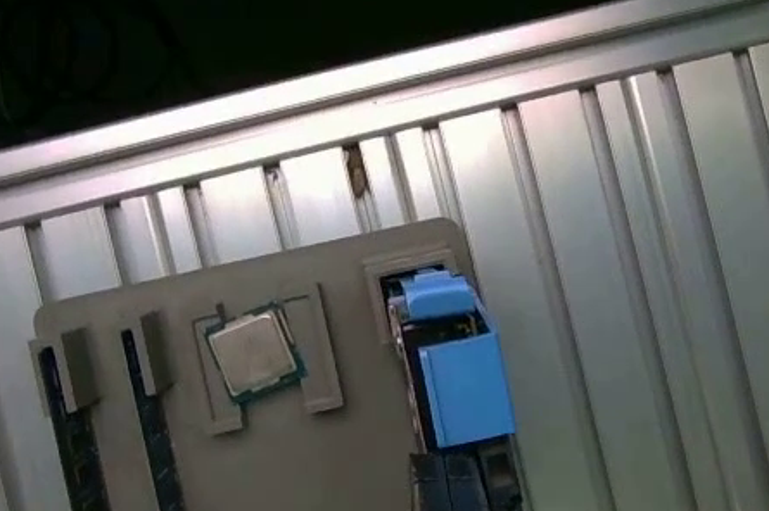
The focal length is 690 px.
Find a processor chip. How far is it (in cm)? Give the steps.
Location: (253, 349)
Edge pixels: (220, 368), (291, 339)
Span in pixels = √((291 - 220)² + (368 - 339)²) = 77 px
Physical span ≈ 3.5 cm
Distance = focal length × physical span / span in pixels = 690 × 3.5 / 77 = 31.4 cm
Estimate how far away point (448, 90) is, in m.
0.335
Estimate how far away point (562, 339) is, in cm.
33.5
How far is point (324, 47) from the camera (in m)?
1.140
